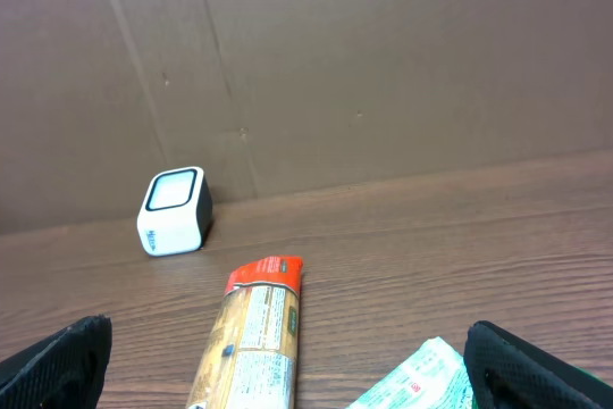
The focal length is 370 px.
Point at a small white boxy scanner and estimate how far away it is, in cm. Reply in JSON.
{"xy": [176, 210], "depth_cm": 51.5}
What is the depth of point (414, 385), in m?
0.248
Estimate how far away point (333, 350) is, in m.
0.318
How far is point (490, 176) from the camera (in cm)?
54.5
